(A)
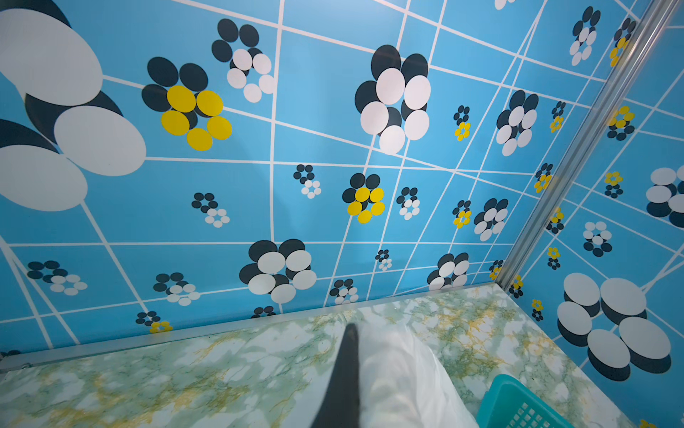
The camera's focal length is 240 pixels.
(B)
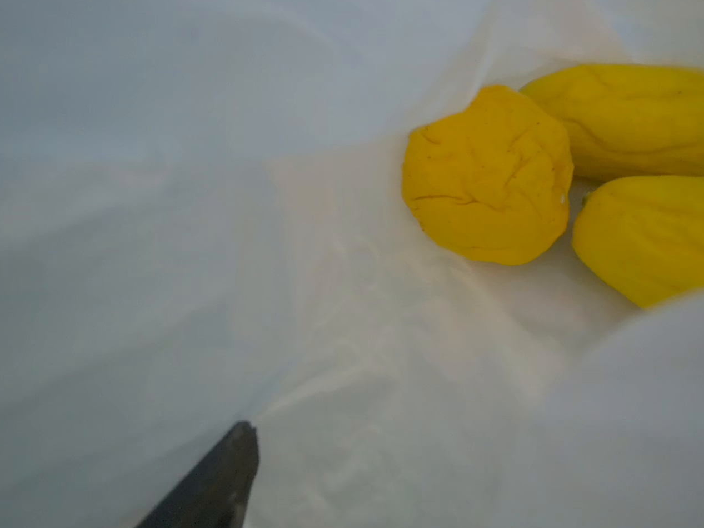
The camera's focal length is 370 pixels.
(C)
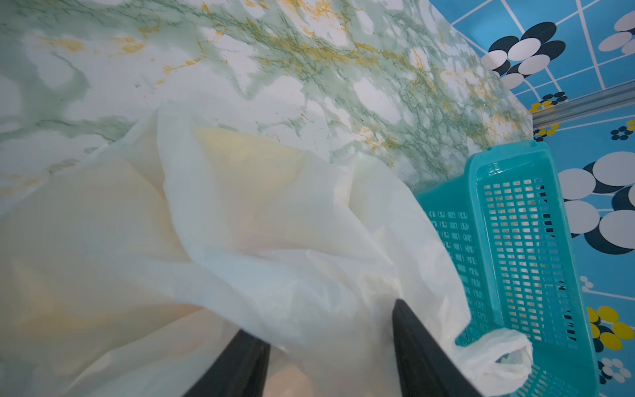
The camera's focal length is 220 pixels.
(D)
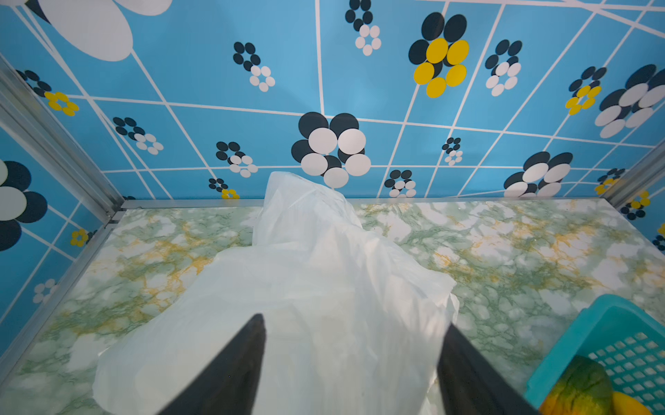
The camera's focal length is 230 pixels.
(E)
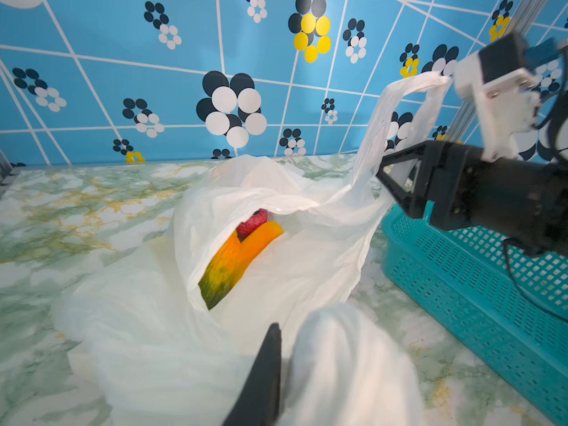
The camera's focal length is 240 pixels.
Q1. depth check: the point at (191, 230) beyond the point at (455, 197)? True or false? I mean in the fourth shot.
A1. False.

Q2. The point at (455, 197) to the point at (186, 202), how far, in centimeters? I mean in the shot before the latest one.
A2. 61.4 centimeters.

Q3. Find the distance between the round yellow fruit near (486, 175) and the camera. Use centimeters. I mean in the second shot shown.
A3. 14.6 centimeters.

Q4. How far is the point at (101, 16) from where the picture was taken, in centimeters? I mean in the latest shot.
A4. 39.6 centimeters.

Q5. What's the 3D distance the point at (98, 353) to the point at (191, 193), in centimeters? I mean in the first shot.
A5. 32.6 centimeters.

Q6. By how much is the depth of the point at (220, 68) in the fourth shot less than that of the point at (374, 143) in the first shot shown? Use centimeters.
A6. 11.1 centimeters.

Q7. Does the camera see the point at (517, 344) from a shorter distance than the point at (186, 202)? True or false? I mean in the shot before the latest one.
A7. True.

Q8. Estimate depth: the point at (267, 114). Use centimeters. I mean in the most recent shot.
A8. 58.3 centimeters.

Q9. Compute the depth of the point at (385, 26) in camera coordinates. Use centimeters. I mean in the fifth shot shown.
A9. 51.6 centimeters.

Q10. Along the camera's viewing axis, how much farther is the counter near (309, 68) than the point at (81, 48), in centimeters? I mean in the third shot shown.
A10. 9.6 centimeters.

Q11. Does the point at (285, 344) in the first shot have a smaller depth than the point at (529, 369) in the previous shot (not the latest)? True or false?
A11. False.

